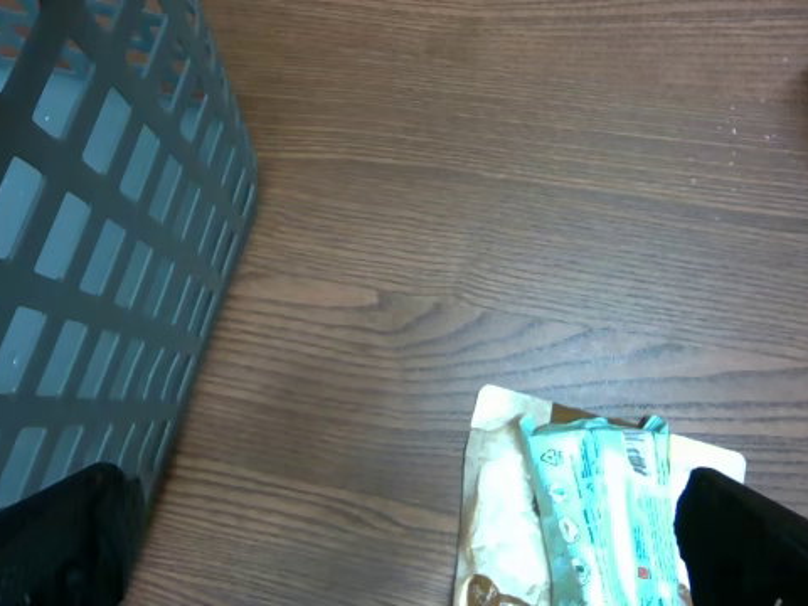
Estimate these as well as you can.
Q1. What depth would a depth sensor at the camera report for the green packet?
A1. 285 millimetres

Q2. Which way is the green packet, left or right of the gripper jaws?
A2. right

